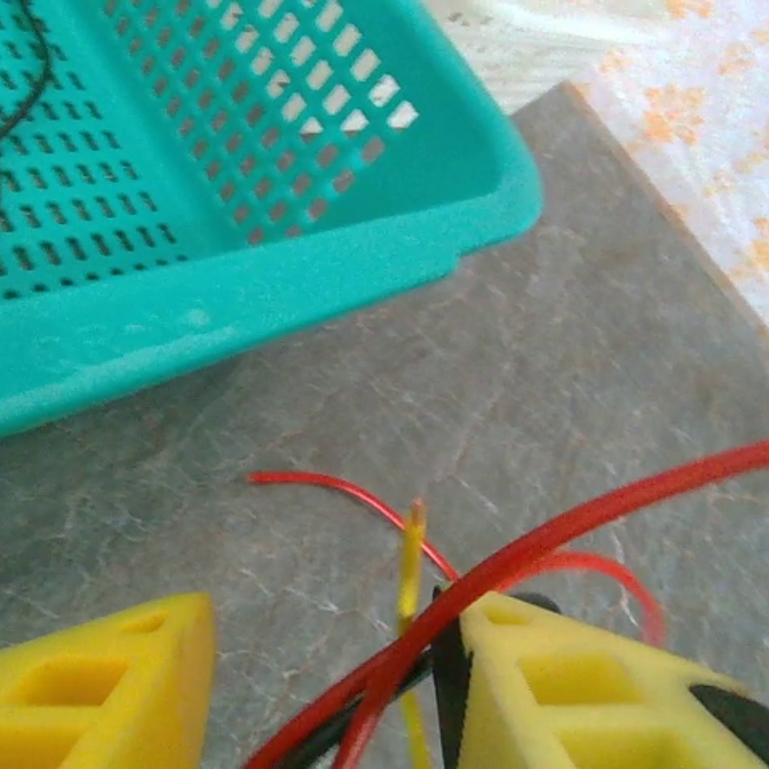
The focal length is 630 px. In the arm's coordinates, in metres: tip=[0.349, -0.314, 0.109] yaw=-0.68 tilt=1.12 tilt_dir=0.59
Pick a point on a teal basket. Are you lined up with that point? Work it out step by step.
Teal basket: pixel (231, 175)
Where the gripper would land if lowered straight down: (138, 695)
Gap right in the picture: about -0.001 m
Gap up in the picture: about 0.169 m
Picture right, in the arm's axes = (cos(yaw), sin(yaw)) = (cos(-0.68), sin(-0.68)) = (0.778, -0.629)
Picture up, in the arm's axes = (-sin(yaw), cos(yaw)) = (0.629, 0.778)
Move = gap right * picture right + gap up * picture up = -0.001 * (0.778, -0.629) + 0.169 * (0.629, 0.778) = (0.106, 0.132) m
Target = tip + move = (0.349, -0.314) + (0.106, 0.132) = (0.455, -0.182) m
Distance to move = sqrt(0.106^2 + 0.132^2) = 0.169 m
Lined up (within 0.02 m)? 0.169 >= 0.02, so no
